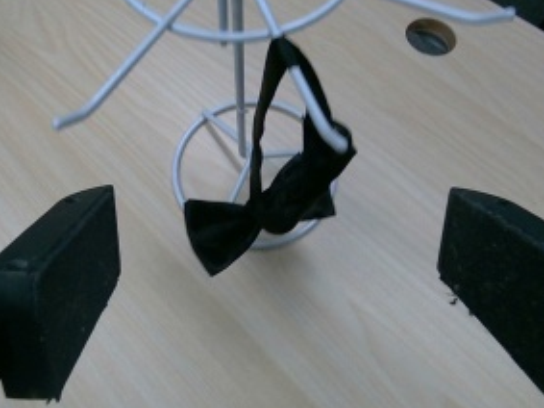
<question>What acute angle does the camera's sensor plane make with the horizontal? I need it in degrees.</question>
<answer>22 deg</answer>
